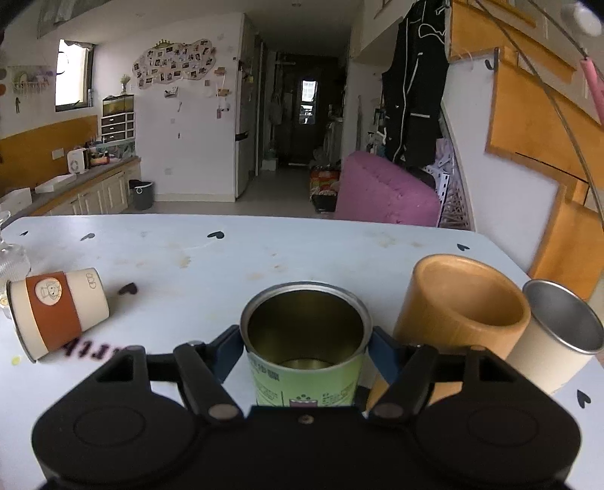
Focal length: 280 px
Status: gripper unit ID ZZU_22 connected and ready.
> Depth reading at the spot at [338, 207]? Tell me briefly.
Its depth is about 1.27 meters.
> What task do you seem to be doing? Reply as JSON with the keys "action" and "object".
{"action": "grasping", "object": "green printed can"}
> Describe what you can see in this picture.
A black gripper is around a green printed can at a white table with several other cups on it, with a kitchen counter, a hallway and a pink piece of furniture in the background.
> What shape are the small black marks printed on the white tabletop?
Heart-shaped
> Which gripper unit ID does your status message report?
The reported gripper unit ID is ZZU_22.
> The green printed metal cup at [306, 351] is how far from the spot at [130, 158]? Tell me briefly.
2.83 meters or so.
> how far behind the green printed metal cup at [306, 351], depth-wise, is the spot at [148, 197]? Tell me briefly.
It's 2.21 meters deeper.
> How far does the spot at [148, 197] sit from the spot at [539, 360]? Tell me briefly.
Around 2.92 meters.
